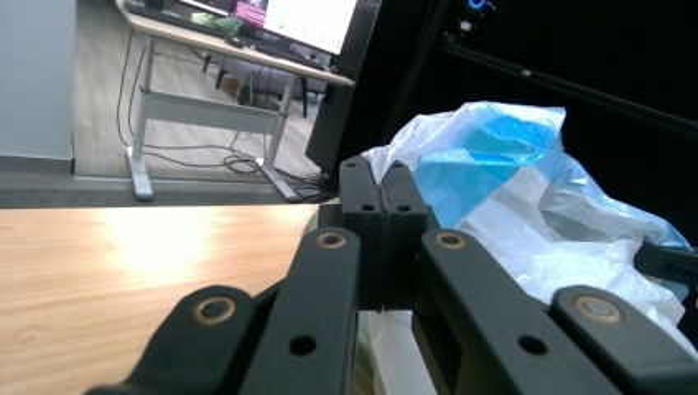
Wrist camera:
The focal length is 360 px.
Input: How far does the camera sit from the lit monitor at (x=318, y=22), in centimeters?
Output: The range from the camera to the lit monitor at (x=318, y=22) is 185.4 cm.
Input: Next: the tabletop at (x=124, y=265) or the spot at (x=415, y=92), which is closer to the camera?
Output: Depth-wise, of the tabletop at (x=124, y=265) and the spot at (x=415, y=92), the nearer is the tabletop at (x=124, y=265).
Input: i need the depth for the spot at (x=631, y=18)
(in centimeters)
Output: The distance between the lens and the spot at (x=631, y=18) is 106.0 cm.
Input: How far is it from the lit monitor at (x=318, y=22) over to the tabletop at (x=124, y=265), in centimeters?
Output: Measured in 3D, the distance from the lit monitor at (x=318, y=22) to the tabletop at (x=124, y=265) is 176.5 cm.
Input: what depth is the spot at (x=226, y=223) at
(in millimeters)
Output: From where the picture was taken, the spot at (x=226, y=223) is about 536 mm away.
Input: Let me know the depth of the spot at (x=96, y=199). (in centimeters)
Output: From the viewpoint of this photo, the spot at (x=96, y=199) is 146.6 cm away.
